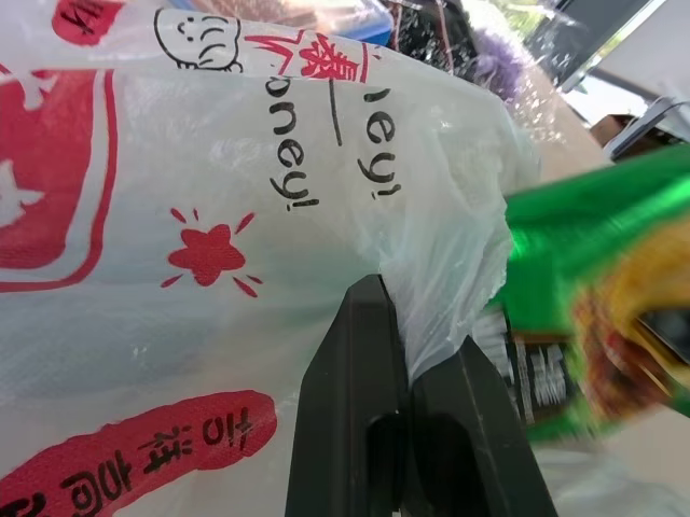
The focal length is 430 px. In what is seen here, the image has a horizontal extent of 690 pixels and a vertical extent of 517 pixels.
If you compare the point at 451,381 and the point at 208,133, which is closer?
the point at 451,381

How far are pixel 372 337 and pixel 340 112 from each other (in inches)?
2.30

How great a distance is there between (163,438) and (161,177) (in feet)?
0.206

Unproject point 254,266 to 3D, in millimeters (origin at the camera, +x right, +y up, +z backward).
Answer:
(-22, -2, -106)

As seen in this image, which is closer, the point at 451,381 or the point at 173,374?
the point at 451,381

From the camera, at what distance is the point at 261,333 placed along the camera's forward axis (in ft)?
0.349

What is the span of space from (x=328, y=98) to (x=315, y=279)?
0.144ft

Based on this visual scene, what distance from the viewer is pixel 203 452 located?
0.108 metres

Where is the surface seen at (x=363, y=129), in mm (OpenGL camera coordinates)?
(4, 31, -100)

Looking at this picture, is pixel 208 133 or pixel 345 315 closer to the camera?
pixel 345 315

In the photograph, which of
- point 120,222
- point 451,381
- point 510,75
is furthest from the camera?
point 510,75

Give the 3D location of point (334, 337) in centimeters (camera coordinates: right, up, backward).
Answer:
(-0.2, -1.3, -7.1)

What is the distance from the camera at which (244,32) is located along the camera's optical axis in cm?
11.0

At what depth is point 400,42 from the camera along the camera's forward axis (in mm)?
422

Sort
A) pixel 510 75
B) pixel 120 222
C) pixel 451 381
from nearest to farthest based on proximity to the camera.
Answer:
pixel 451 381 → pixel 120 222 → pixel 510 75

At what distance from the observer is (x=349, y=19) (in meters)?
0.338

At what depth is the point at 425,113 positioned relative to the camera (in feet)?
0.331

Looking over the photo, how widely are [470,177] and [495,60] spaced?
50.3 cm

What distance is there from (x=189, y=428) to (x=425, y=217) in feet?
0.253

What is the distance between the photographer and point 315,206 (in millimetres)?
102

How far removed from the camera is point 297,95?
10.4 centimetres

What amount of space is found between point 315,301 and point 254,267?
0.017 meters

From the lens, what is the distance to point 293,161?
0.102 metres
